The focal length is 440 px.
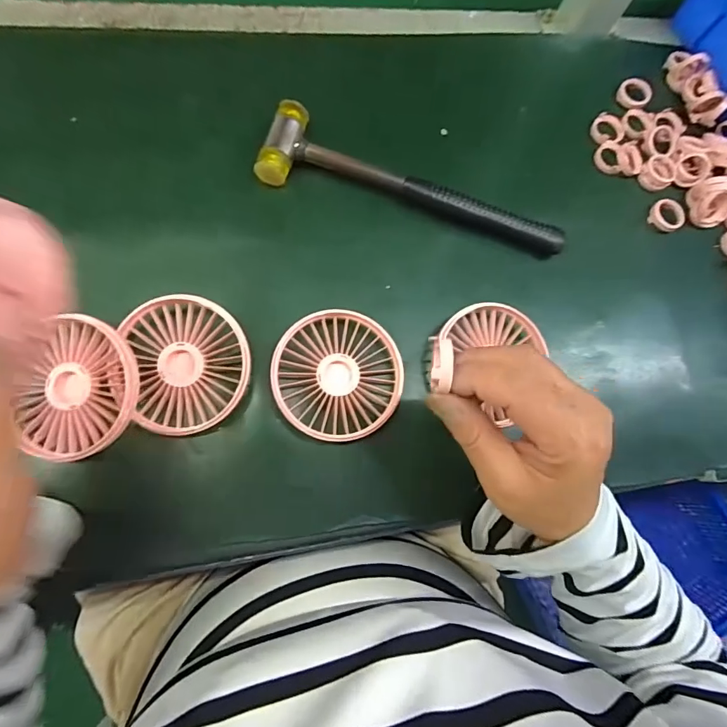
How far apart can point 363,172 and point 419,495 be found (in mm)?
243

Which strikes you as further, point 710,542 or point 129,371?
point 710,542

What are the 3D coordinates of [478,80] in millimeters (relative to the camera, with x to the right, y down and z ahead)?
(100, -248, 388)

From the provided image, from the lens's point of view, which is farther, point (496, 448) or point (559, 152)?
point (559, 152)

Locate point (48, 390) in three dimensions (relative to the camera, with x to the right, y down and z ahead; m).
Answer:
(-0.196, 0.017, 0.276)

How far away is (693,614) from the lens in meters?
0.292

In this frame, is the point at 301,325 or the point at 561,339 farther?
the point at 561,339

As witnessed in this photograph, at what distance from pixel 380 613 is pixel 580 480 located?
0.145 metres

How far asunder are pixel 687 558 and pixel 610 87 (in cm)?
105.3

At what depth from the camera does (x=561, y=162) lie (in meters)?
0.376

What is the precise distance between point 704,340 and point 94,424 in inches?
18.25

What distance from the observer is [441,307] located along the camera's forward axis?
0.329 metres

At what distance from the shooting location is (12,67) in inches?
12.32

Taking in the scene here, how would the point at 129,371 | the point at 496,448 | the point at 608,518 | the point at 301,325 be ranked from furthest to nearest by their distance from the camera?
the point at 301,325
the point at 129,371
the point at 608,518
the point at 496,448

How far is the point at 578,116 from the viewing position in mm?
386

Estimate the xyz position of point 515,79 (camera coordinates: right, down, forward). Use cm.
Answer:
(13.4, -25.0, 39.0)

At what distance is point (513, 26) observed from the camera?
40.7 centimetres

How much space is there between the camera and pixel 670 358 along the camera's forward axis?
14.07 inches

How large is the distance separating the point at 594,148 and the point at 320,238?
25.4 centimetres

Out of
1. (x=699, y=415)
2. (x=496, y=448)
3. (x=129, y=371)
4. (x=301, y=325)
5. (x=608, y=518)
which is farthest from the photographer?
(x=699, y=415)

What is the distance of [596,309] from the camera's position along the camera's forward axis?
0.356 m

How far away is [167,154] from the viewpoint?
1.061ft

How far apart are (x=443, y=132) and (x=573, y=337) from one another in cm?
20.1
